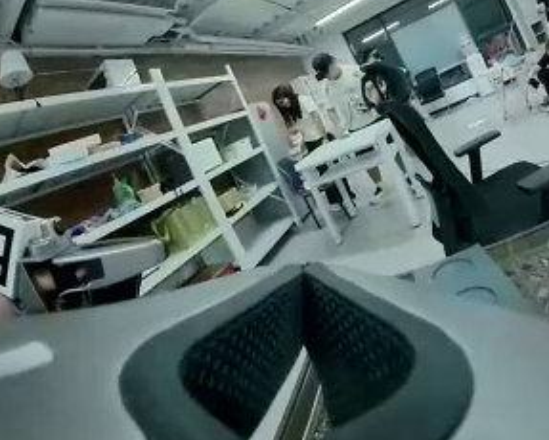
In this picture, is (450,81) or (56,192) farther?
(450,81)

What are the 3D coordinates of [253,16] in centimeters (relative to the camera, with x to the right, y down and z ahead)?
(-38.8, -301.2, 360.3)

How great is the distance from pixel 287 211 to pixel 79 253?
3.141 m

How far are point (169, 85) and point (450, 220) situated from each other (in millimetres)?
2301

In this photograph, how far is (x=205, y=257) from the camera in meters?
2.891

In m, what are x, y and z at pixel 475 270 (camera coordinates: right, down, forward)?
(0.365, 0.116, 0.484)

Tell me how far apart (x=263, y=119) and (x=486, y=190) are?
2.614 m

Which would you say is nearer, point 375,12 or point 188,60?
point 188,60

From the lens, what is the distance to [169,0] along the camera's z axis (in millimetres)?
2082

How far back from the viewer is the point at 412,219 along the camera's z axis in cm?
209.1

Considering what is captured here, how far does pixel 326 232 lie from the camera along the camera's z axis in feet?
9.646

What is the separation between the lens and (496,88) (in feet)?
13.598

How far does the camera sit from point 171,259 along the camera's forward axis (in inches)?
84.24

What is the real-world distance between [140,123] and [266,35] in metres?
2.999

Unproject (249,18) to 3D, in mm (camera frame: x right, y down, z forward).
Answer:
(-448, -2989, 3624)

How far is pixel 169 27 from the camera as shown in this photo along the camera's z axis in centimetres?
242.5

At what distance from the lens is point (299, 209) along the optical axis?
11.101 feet

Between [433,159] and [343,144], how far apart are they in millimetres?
1609

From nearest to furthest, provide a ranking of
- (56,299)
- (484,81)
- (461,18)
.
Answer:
(56,299) → (461,18) → (484,81)

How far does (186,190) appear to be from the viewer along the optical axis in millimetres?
2226

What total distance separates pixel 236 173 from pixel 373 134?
1891 mm

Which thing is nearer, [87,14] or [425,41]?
[87,14]

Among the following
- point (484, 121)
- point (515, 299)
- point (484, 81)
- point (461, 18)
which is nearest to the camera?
point (515, 299)
